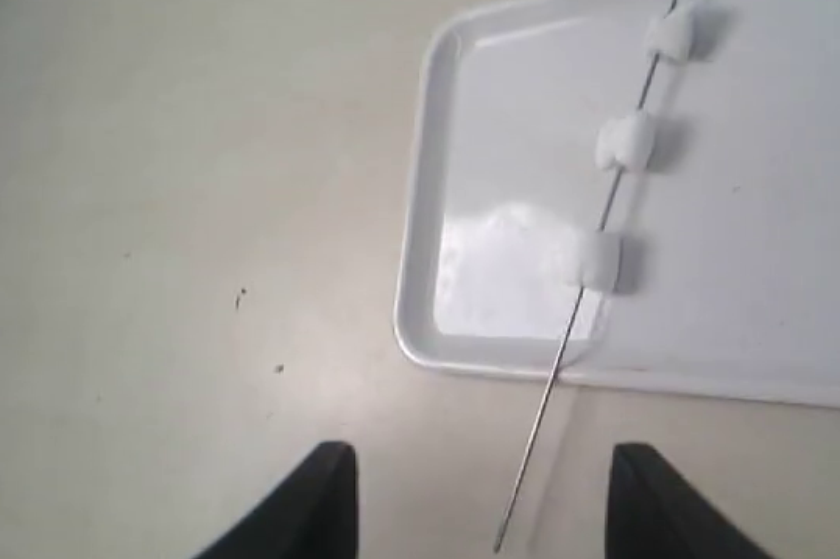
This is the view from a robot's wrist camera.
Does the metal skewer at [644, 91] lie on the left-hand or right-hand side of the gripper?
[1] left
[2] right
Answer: 2
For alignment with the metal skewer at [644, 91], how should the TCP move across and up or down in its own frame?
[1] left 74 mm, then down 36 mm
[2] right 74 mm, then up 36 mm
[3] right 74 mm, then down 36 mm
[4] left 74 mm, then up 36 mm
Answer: 2
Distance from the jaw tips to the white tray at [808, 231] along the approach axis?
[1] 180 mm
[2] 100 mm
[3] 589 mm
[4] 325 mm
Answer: 1
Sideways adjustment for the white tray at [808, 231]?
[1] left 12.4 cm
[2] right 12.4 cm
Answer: 2
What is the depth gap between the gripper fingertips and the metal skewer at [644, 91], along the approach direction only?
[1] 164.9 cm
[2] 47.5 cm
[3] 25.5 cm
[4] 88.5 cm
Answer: 3
